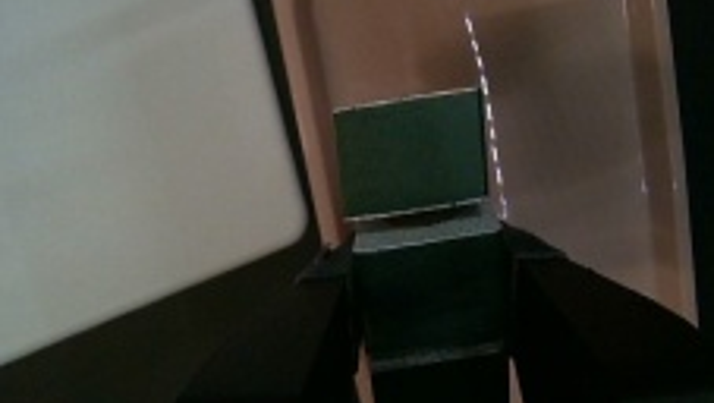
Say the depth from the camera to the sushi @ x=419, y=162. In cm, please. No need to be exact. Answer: 12 centimetres, roughly.
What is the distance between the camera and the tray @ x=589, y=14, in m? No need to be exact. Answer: It's about 0.20 metres away.
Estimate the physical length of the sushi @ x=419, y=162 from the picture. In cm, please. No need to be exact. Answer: Probably 3 centimetres.
